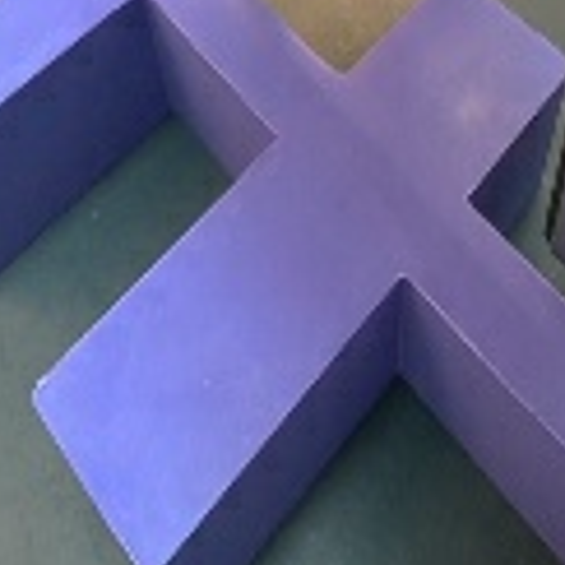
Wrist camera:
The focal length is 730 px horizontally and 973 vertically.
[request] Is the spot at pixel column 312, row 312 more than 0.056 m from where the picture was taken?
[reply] yes
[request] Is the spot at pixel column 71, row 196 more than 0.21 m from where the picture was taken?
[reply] no
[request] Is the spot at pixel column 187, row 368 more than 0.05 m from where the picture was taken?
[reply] yes
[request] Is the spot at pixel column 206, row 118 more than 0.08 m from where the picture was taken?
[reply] yes
